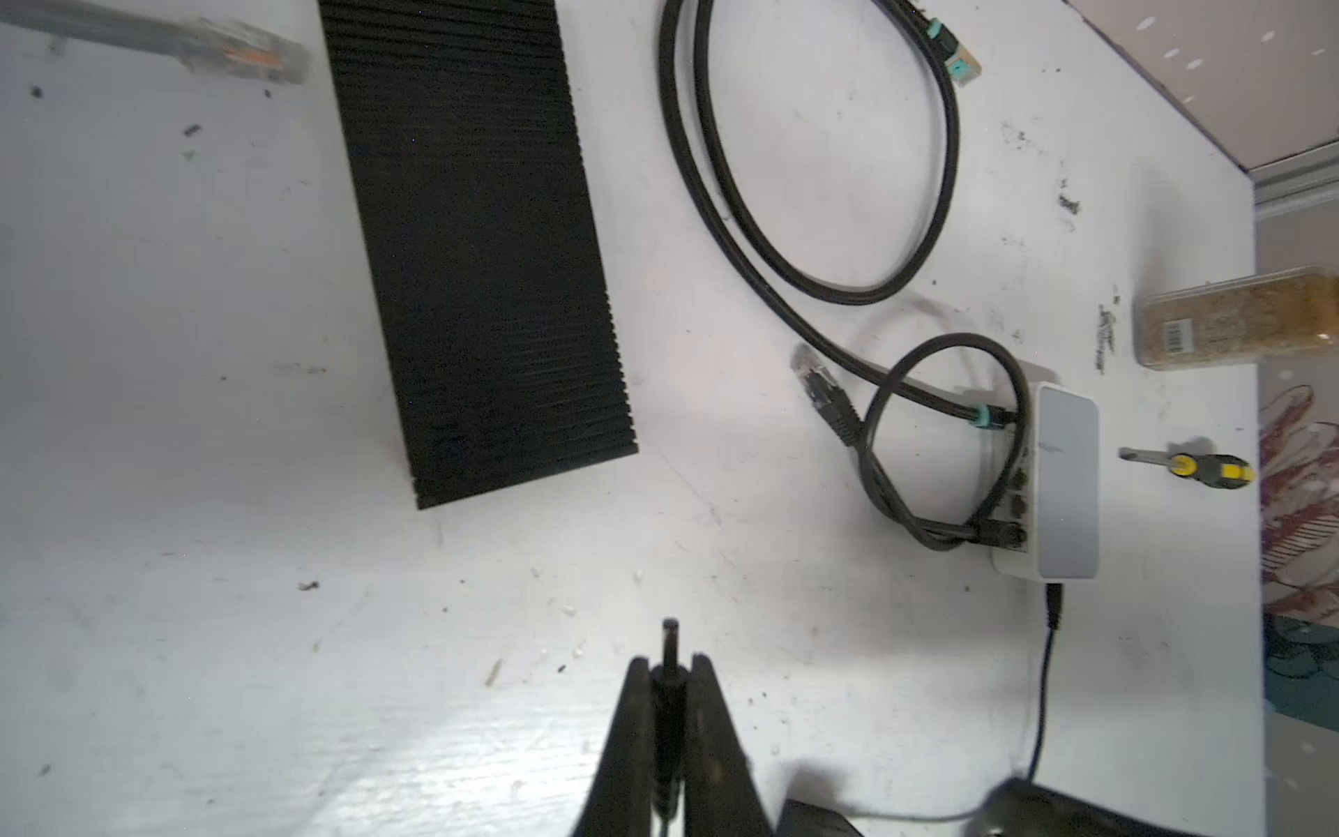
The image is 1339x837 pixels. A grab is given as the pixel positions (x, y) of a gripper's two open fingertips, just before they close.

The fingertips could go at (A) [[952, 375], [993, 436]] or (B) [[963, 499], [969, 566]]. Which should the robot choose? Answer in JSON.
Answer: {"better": "B", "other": "too_narrow"}

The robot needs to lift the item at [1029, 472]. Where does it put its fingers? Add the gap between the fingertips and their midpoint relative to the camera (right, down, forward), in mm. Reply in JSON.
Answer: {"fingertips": [[959, 442], [987, 372]], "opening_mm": 45, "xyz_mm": [168, -1, 257]}

